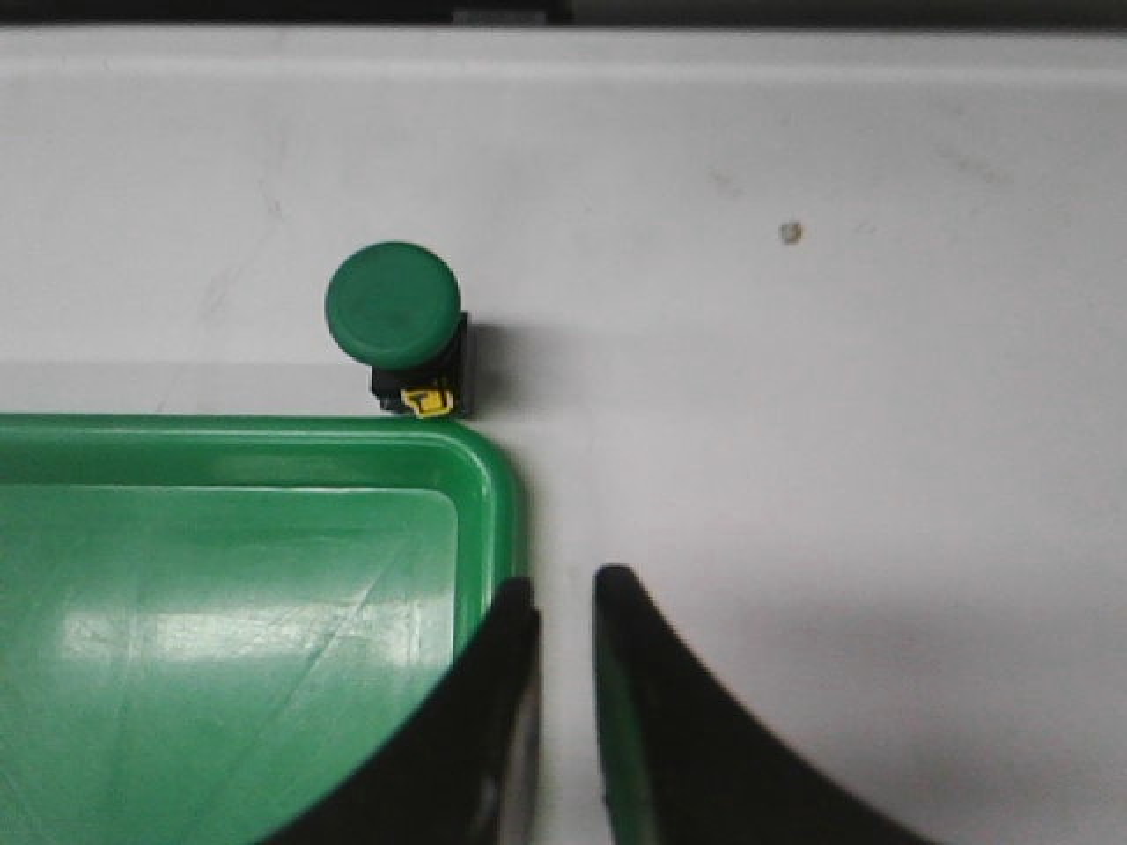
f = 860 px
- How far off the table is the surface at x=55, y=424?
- 2.8 cm
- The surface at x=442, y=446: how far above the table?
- 2.7 cm
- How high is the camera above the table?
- 30.5 cm
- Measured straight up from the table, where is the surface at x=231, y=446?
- 2.5 cm
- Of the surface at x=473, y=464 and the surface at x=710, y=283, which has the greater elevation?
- the surface at x=473, y=464
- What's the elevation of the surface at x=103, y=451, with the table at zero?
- 2.2 cm
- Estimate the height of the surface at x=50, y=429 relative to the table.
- 2.8 cm
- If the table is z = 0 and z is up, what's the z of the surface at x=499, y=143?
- 0.0 cm
